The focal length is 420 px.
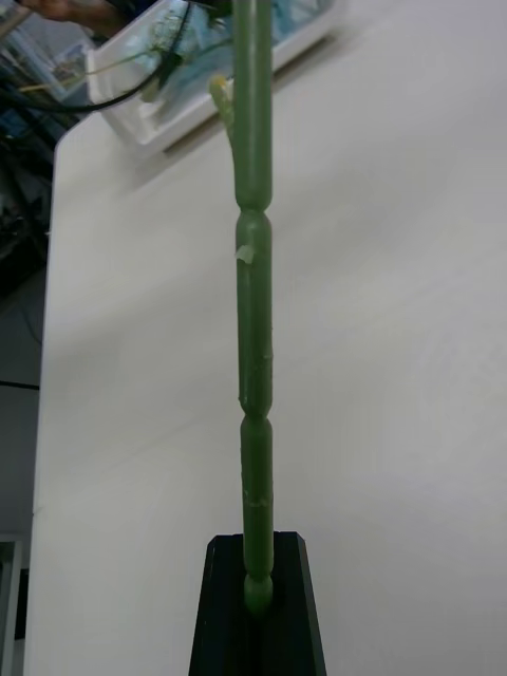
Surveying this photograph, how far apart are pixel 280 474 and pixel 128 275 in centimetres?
32.9

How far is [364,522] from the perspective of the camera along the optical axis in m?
0.249

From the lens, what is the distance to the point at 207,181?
0.539 meters

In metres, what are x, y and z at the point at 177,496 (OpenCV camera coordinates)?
(-0.054, 0.121, 0.318)

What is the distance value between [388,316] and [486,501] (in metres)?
0.140

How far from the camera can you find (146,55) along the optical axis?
0.680 m

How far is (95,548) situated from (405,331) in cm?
29.3

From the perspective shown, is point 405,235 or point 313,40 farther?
point 313,40

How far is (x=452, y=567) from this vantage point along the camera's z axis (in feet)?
0.715

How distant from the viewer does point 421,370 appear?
0.280 meters

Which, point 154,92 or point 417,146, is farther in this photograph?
point 154,92

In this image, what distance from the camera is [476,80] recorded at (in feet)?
1.321

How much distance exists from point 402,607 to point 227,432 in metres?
0.162

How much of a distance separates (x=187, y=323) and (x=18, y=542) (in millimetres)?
432

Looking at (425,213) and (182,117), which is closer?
(425,213)

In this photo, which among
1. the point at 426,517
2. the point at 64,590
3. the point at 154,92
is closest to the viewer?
the point at 426,517

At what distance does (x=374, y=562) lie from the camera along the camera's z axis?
236 millimetres

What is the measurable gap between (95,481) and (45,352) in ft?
0.697

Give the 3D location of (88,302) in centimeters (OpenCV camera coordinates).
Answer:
(-20.1, -4.6, 52.2)

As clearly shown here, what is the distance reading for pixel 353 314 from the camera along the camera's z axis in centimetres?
32.9

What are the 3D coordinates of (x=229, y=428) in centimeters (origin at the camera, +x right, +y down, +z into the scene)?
(-1.4, 7.0, 32.7)

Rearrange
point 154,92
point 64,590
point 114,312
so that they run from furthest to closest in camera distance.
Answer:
point 154,92 > point 114,312 > point 64,590

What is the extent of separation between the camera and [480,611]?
20.4 centimetres
